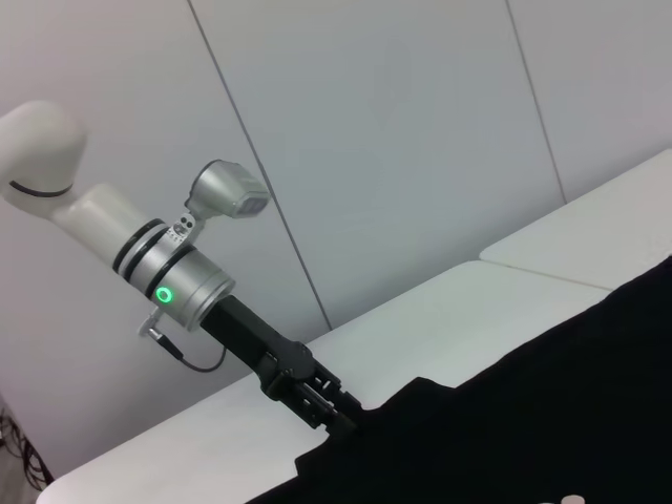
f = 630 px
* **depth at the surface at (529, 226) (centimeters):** 87
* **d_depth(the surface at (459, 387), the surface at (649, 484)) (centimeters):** 18
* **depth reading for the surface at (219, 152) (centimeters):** 76
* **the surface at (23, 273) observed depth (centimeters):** 73
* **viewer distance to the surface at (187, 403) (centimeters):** 82
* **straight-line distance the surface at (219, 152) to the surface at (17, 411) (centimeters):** 39
